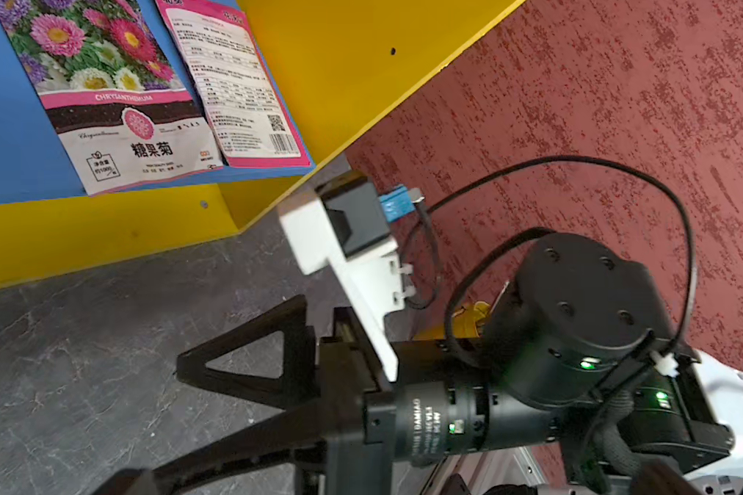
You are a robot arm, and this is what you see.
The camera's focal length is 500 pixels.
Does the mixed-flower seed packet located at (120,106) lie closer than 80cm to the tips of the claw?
yes

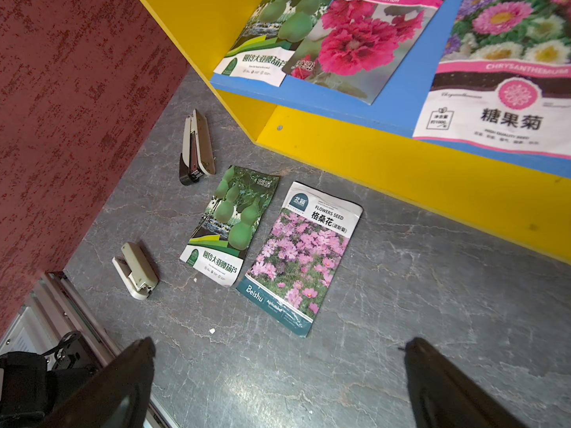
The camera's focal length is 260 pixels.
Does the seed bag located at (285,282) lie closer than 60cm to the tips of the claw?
yes

